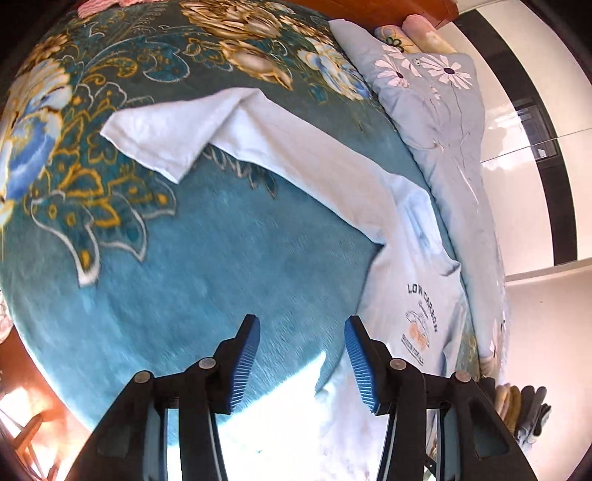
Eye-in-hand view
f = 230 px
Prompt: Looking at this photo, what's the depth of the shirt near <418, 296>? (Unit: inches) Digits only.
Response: 12.8

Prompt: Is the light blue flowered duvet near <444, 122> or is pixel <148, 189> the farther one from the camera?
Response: light blue flowered duvet near <444, 122>

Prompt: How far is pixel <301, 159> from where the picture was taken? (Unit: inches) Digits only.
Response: 8.8

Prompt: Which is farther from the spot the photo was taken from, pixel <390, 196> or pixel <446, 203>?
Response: pixel <446, 203>

